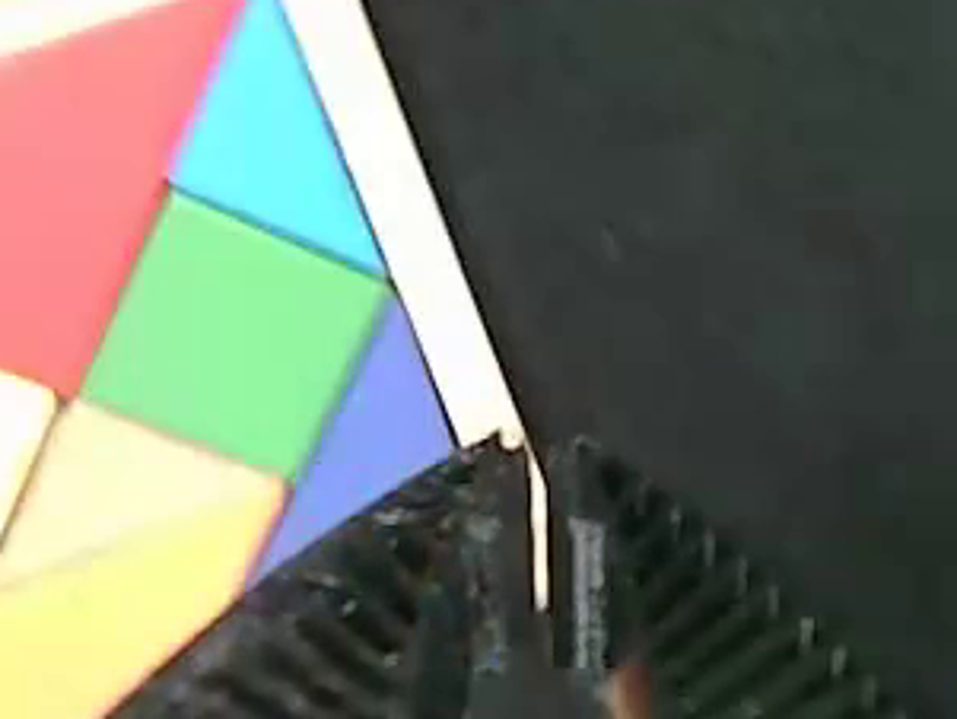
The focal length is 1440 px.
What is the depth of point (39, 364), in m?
0.217
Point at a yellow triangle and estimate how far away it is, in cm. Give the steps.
Pixel: (112, 478)
Edges: (82, 403), (131, 537)
Span in pixels = sqrt((131 - 82)^2 + (537 - 403)^2) = 143 px
True span ≈ 2.3 cm
Depth = focal length * true span / span in pixels = 1440 * 2.3 / 143 = 23.2 cm
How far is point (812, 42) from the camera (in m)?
0.237
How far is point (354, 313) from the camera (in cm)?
22.6
